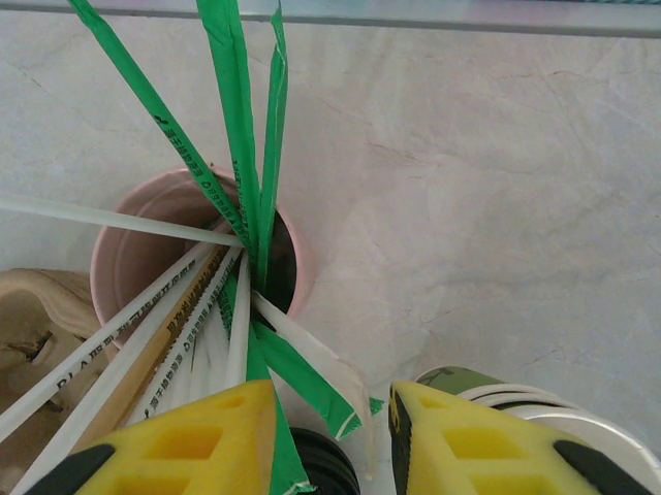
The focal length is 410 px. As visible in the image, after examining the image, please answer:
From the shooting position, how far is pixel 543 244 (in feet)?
0.95

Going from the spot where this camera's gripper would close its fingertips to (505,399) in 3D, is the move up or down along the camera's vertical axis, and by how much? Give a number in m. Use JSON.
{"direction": "down", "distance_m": 0.025}

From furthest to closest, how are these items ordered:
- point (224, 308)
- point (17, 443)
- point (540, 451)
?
point (17, 443) > point (224, 308) > point (540, 451)

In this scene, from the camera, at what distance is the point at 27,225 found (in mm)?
299

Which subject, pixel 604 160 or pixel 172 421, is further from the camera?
pixel 604 160

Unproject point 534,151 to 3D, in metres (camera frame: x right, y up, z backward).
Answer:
(0.153, 0.072, -0.296)

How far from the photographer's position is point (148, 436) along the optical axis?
0.218ft

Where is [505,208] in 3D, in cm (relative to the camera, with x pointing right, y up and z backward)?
(13.0, 2.9, -29.3)

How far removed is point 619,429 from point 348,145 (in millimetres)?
227

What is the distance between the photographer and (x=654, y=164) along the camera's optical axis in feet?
0.96

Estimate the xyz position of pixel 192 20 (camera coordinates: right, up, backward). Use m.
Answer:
(-0.102, 0.175, -0.308)

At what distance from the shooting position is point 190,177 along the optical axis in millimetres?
192

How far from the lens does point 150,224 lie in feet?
0.63

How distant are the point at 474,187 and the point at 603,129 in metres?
0.11

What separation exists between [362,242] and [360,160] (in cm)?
6.1

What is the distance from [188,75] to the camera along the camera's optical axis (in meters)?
0.30

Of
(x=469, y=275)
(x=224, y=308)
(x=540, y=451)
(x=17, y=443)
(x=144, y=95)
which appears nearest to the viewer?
(x=540, y=451)

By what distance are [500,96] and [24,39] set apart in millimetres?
365

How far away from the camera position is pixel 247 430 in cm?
6.8

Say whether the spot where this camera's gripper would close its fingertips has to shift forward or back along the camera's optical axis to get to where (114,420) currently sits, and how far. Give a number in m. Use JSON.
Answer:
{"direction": "forward", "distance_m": 0.042}

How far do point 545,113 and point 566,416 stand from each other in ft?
0.77

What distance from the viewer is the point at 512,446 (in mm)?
64

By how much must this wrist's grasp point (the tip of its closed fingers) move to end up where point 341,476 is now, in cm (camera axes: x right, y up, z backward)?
(0.8, -10.0, -14.5)

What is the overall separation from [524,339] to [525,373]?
2.4cm

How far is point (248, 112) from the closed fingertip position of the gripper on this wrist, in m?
0.10

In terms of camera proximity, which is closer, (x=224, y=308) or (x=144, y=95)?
(x=144, y=95)

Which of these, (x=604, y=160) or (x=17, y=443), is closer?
(x=17, y=443)
